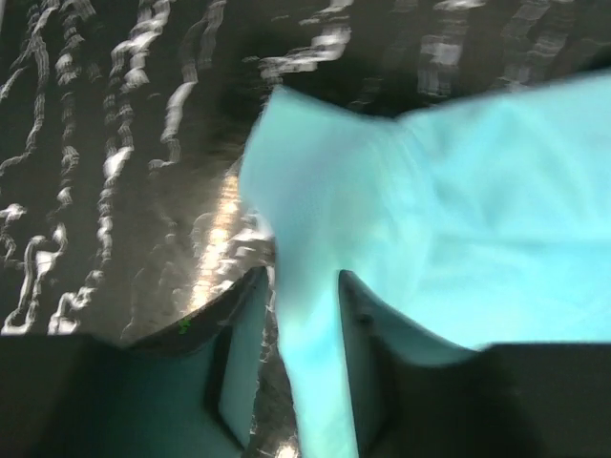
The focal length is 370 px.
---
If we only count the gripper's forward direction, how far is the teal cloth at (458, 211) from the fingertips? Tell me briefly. 12.2 cm ahead.
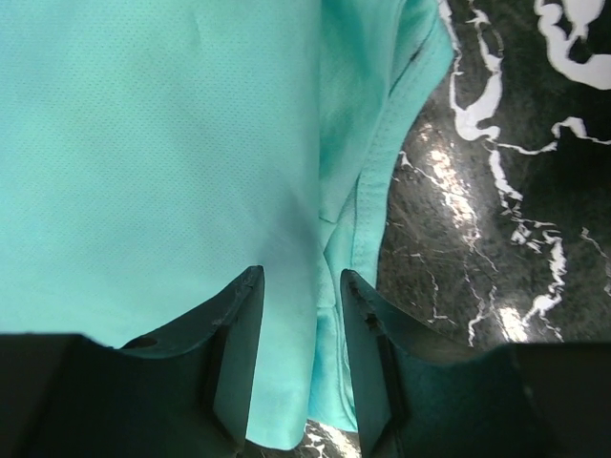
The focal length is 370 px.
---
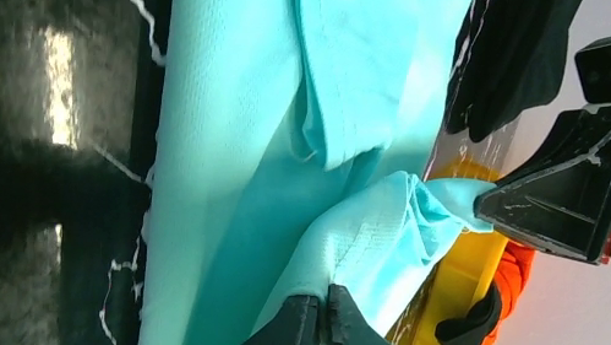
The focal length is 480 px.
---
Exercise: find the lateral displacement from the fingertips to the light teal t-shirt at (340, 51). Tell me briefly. 0.5 cm right, approximately.
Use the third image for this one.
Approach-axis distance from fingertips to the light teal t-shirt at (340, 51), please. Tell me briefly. 7.2 cm in the pointing direction.
